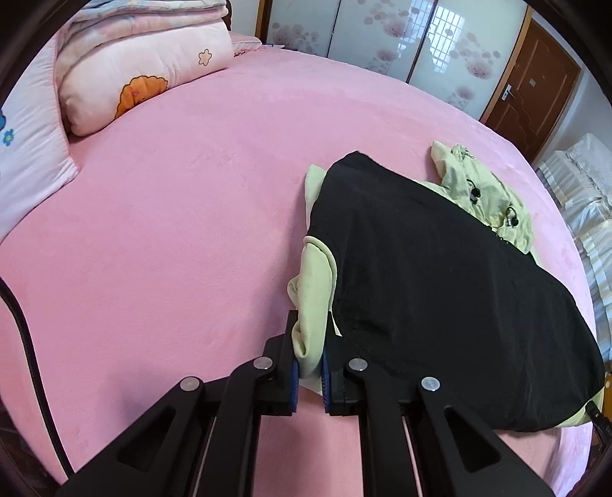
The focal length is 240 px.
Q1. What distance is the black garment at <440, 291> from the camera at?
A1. about 7.2 inches

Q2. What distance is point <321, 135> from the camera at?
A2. about 14.0 inches

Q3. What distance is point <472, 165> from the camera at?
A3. about 12.3 inches

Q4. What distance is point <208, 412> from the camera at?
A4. about 2.4 inches

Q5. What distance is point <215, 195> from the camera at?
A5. about 9.5 inches

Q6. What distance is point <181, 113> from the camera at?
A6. about 14.0 inches

